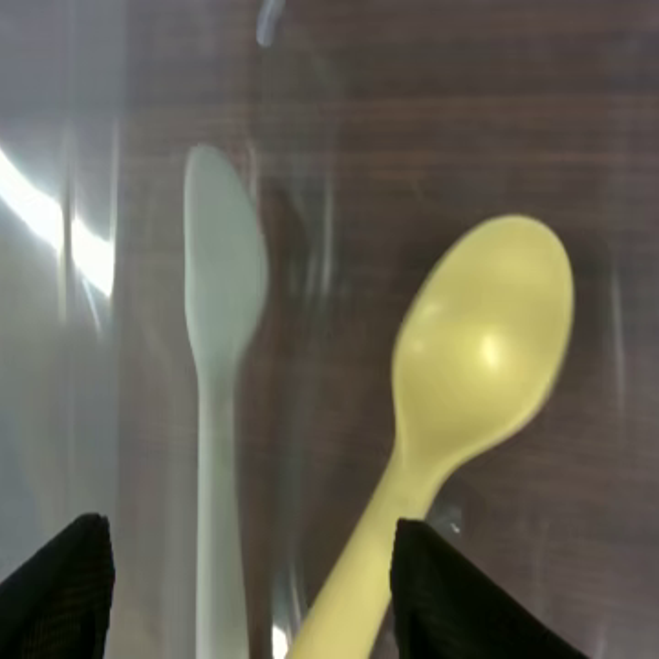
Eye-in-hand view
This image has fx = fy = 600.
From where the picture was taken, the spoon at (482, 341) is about 5.0 in away.
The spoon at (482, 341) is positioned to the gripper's right.
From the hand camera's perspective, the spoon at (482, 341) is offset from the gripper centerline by 0.6 in up.
